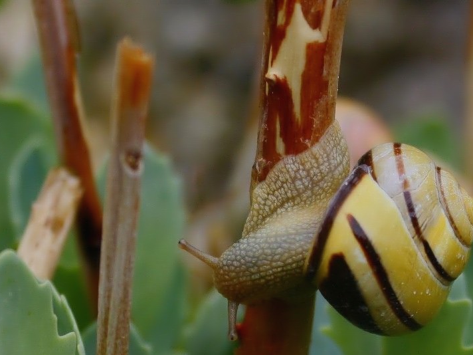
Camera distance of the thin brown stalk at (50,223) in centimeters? Close to 11.8 centimetres.
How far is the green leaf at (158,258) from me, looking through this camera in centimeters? It's roughly 13.4 centimetres from the lens.
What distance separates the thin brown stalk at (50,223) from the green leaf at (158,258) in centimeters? Roughly 2.0 centimetres.
